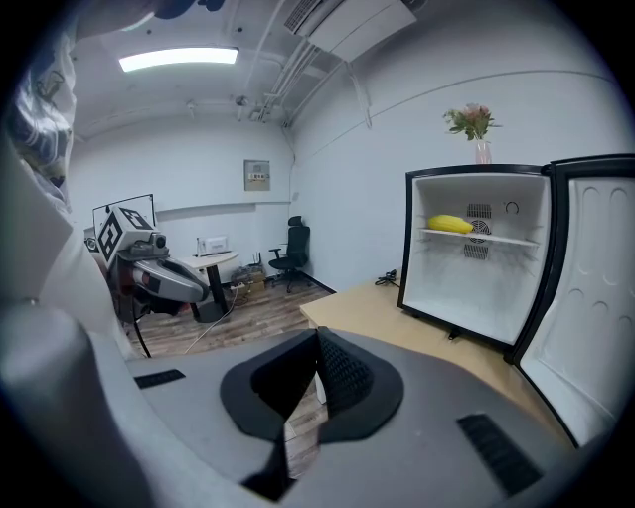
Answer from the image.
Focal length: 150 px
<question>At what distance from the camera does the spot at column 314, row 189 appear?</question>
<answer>around 222.0 cm</answer>
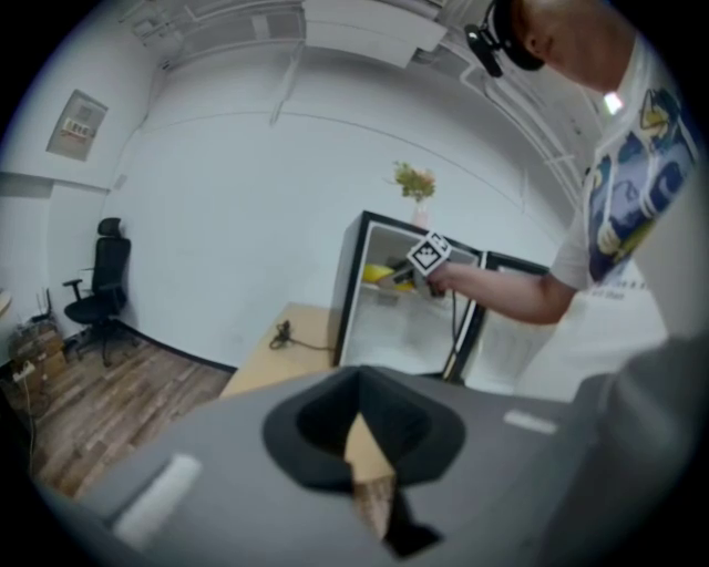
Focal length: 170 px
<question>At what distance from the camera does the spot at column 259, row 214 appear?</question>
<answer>around 99.4 cm</answer>
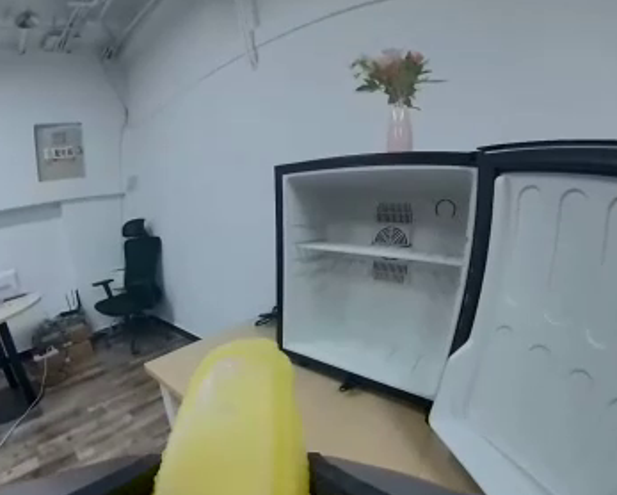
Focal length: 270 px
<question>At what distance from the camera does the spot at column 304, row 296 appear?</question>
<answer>around 70.2 cm</answer>
